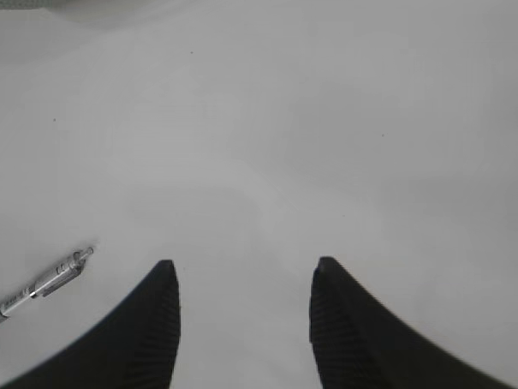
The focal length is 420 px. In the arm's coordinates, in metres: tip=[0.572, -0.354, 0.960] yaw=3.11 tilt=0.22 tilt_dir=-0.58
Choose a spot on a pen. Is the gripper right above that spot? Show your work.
Pen: at (33, 290)
Spot straight below the gripper: (285, 144)
Gap right in the image ~ -0.190 m
Gap up in the image ~ -0.120 m
Image right, in the arm's axes = (cos(yaw), sin(yaw)) = (cos(3.11), sin(3.11)) = (-1.000, 0.032)
Image up, in the arm's axes = (-sin(yaw), cos(yaw)) = (-0.032, -1.000)
Move = gap right * image right + gap up * image up = -0.190 * (-1.000, 0.032) + (-0.120) * (-0.032, -1.000) = (0.194, 0.114) m
Target = tip + move = (0.572, -0.354) + (0.194, 0.114) = (0.766, -0.240) m
Length of the move = sqrt(0.194**2 + 0.114**2) = 0.225 m
Lined up (within 0.02 m)? 0.225 >= 0.02, so no
